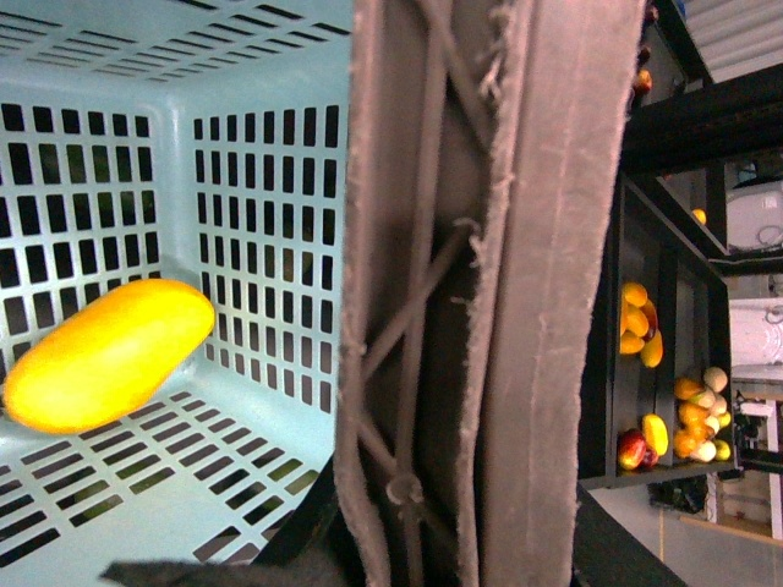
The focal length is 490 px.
(1) how wide would u say the mango is
Use mm. Reply in plain English.
Solution: Close to 63 millimeters.
